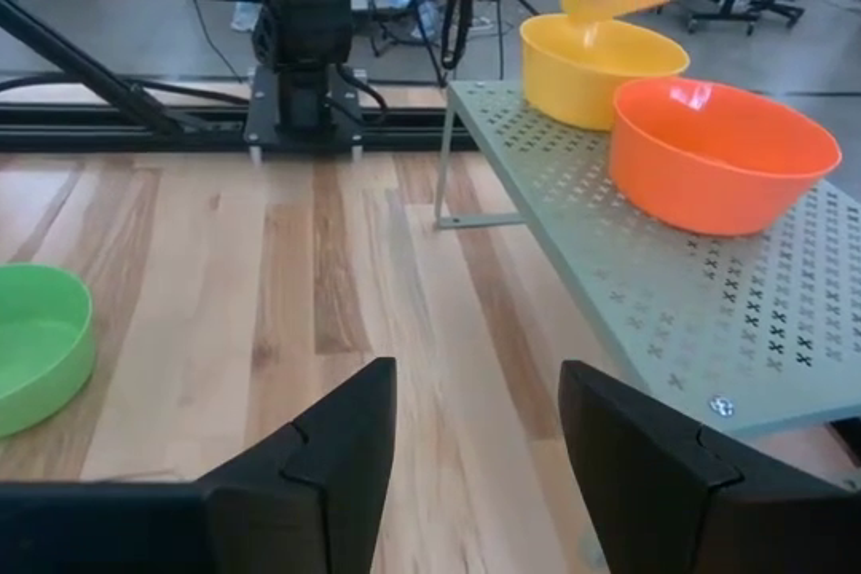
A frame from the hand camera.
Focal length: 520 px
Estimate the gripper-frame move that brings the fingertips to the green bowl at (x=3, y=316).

left: 30.2 cm / down: 8.2 cm / forward: 22.4 cm

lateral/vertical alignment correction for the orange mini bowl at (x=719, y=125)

right: 17.0 cm / up: 4.1 cm

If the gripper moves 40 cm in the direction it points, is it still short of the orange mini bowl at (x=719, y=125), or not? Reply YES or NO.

NO

